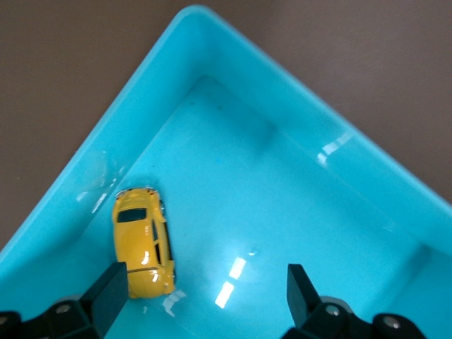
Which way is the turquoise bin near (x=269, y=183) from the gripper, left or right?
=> right
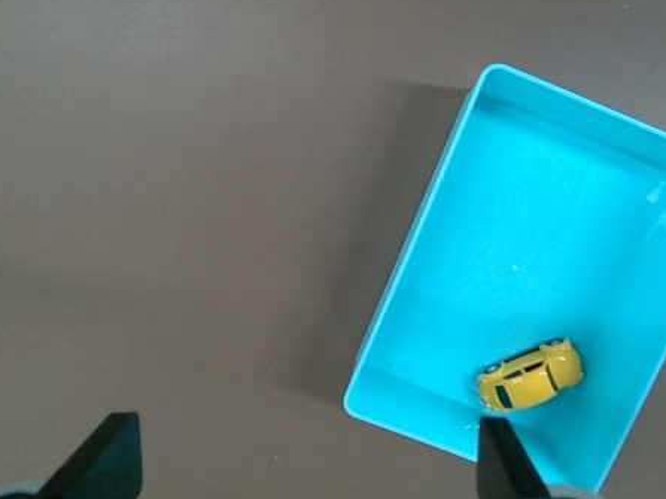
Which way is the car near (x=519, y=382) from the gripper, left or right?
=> right
